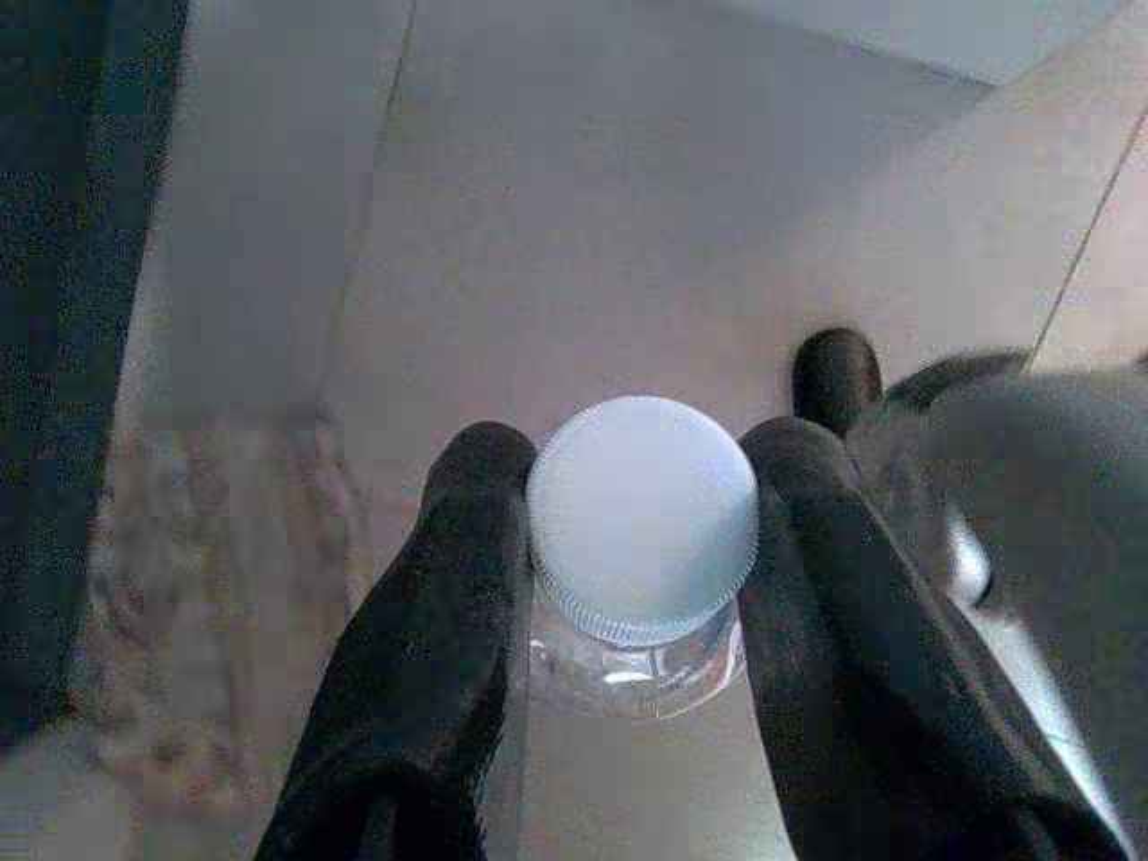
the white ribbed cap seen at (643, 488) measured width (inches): 1
